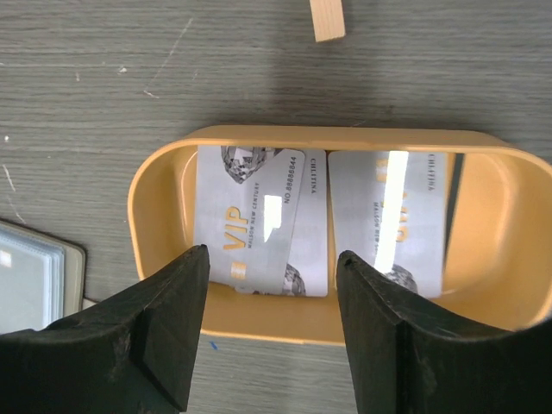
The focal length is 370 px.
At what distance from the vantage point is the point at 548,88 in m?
0.17

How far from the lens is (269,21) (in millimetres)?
171

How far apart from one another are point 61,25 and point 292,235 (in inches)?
6.19

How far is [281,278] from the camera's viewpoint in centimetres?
21.1

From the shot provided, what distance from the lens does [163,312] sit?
3.63 inches

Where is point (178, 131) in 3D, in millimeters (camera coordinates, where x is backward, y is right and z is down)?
(-198, -52, -40)

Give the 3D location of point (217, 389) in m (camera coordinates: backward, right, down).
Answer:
(-0.268, -0.042, 0.133)

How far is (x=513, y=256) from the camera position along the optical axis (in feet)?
0.60

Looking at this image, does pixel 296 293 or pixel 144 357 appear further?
pixel 296 293

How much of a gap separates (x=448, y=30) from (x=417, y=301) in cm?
13.0

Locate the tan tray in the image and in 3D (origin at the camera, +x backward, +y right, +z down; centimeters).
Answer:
[539,224], at (-16.2, 11.7, 0.8)

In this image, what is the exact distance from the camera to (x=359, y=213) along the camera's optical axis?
0.627 feet

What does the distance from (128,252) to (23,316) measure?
94 millimetres

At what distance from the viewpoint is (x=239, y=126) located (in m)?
0.18

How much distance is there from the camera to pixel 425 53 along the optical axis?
167 mm

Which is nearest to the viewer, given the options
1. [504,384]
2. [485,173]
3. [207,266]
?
[504,384]

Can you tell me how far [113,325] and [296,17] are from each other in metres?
0.15

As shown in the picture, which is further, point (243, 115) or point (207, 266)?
point (243, 115)
